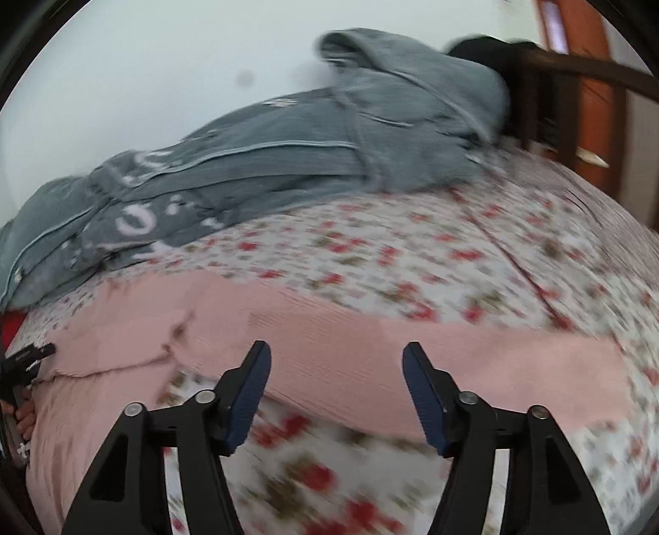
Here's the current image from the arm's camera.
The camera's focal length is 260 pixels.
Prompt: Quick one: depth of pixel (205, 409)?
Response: I'd estimate 6.4 centimetres.

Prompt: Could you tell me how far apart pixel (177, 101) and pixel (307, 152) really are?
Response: Estimated: 54.6 centimetres.

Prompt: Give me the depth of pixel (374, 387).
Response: That's 15.4 centimetres.

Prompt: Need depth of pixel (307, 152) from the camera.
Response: Looks like 40.4 centimetres.

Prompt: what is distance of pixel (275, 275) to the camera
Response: Somewhere near 29.6 centimetres.

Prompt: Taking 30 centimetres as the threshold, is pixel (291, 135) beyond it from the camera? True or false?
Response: true

